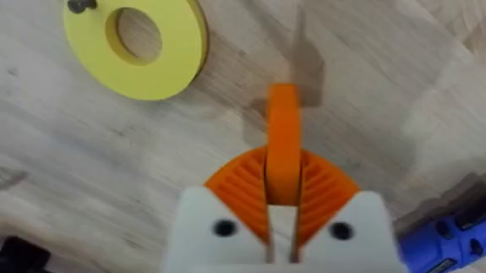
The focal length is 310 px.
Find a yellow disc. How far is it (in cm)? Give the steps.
Pixel: (145, 80)
Opposite edges: (73, 50), (205, 50)
Size in the image = 205 - 73 = 132 px
Physical size ≈ 8.9 cm
Distance from the camera = focal length × physical size / size in the image = 310 × 8.9 / 132 = 20.9 cm
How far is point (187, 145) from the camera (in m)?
0.263
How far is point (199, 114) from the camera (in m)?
0.247
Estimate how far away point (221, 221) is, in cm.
14.1
